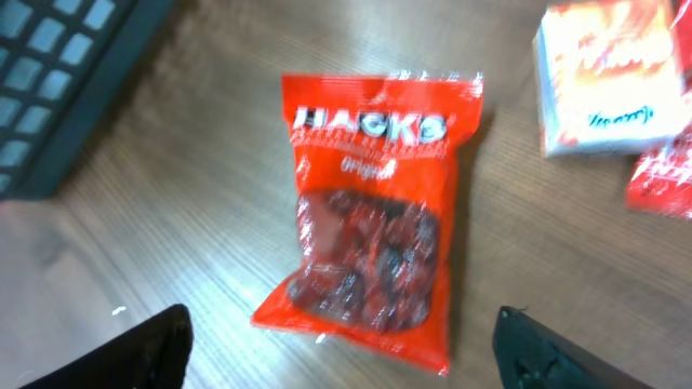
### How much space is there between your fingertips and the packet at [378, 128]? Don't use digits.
Five inches

